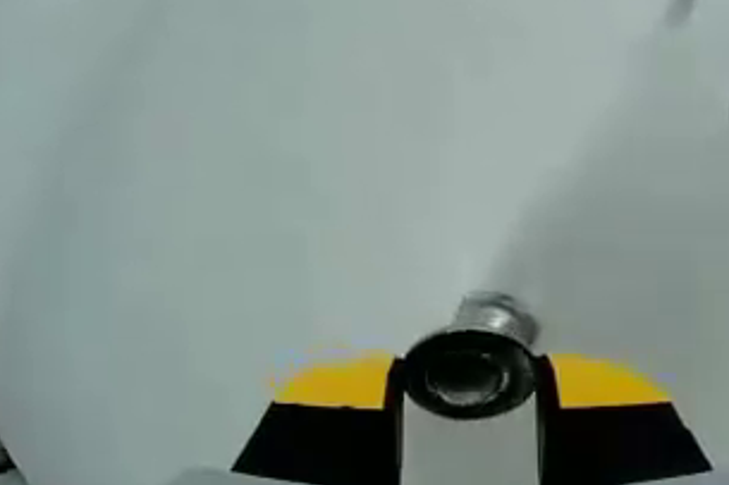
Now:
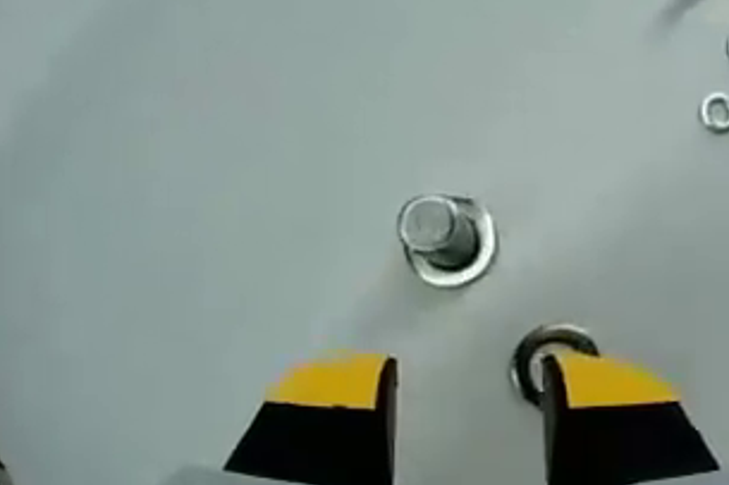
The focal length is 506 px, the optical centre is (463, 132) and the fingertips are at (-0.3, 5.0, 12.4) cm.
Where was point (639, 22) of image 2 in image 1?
[643, 17]
